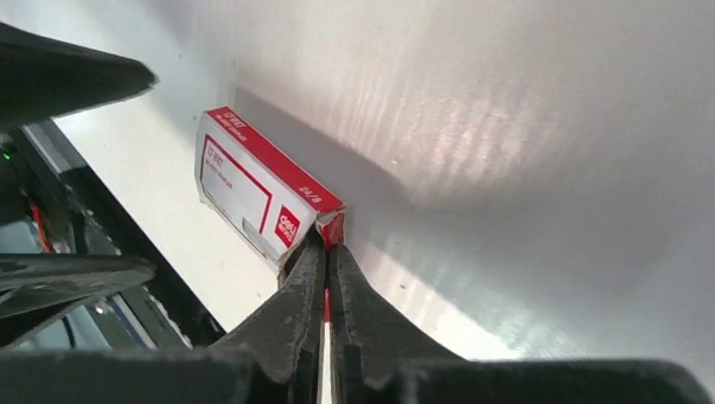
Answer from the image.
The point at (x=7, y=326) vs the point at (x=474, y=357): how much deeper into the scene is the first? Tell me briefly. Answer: 0.026 meters.
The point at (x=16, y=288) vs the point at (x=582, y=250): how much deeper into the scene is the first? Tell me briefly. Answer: 0.037 meters.
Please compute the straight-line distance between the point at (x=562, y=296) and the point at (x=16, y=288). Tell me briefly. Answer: My estimate is 0.151 meters.
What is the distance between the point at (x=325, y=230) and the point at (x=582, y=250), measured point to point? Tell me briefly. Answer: I get 0.064 meters.
